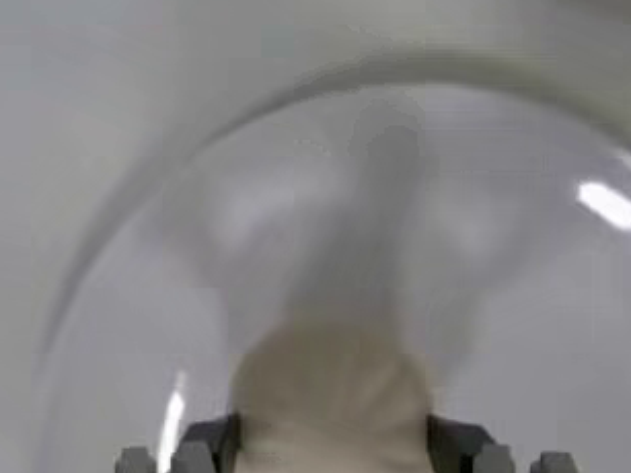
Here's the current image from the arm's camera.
3D dist point (601,188) to point (163,200):
183 mm
Euclidean point (502,13)–point (225,328):
184 mm
range point (459,62) to point (243,330):
150 mm
range to point (601,188):
293 mm
more remote of point (553,50) and point (163,200):
point (553,50)
lens-to-point (243,330) distance:
282 mm
estimated depth of point (225,328):
280 mm
